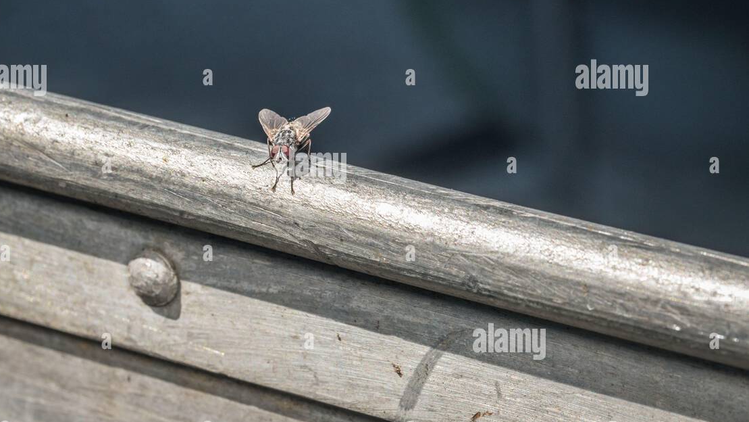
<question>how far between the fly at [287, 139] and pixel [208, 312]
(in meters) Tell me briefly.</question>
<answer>Taking depth into account, the fly at [287, 139] and pixel [208, 312] are 0.020 m apart.</answer>
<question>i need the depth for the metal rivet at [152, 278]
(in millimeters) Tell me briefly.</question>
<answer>The distance between the lens and the metal rivet at [152, 278] is 141 mm.</answer>
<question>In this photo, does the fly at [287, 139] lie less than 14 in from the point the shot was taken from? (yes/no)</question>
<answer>Yes</answer>
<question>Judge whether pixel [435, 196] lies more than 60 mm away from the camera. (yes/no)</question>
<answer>Yes</answer>
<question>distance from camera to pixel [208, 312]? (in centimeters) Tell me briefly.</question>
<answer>Seen from the camera, pixel [208, 312] lies at a depth of 14.3 cm.</answer>
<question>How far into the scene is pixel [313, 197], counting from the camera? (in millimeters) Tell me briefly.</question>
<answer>The range from the camera to pixel [313, 197] is 132 mm.</answer>
